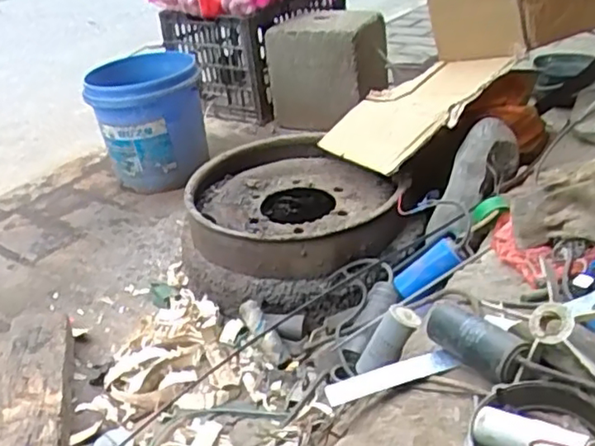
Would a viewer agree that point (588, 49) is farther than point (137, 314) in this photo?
Yes

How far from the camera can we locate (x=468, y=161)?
1.020 meters

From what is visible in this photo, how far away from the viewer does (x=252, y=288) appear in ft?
3.368

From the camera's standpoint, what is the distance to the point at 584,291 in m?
0.723

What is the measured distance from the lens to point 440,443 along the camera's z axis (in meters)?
0.603

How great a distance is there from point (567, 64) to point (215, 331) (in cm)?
124.7

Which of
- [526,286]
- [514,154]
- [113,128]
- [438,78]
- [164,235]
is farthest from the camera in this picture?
[113,128]

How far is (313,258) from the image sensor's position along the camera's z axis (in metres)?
0.992

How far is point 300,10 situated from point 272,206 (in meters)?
0.960

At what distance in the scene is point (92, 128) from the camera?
266.3 cm

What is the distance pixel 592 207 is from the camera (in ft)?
2.629

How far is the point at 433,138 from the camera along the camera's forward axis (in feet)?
3.511

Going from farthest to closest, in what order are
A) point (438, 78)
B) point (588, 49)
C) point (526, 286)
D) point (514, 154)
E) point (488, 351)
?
point (588, 49), point (438, 78), point (514, 154), point (526, 286), point (488, 351)

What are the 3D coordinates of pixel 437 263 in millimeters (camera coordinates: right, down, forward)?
(200, 57, 911)

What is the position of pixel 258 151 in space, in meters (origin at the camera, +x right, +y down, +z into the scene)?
(-0.081, -0.148, 1.321)

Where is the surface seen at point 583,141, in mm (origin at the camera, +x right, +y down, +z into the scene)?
(500, -142, 1116)

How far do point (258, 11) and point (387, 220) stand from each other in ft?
3.592

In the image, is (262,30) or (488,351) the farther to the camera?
(262,30)

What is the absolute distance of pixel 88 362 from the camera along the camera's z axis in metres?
1.025

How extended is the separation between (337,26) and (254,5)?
0.375 metres

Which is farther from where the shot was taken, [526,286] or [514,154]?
[514,154]

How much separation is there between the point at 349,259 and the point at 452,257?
0.570 ft

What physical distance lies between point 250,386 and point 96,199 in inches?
33.15
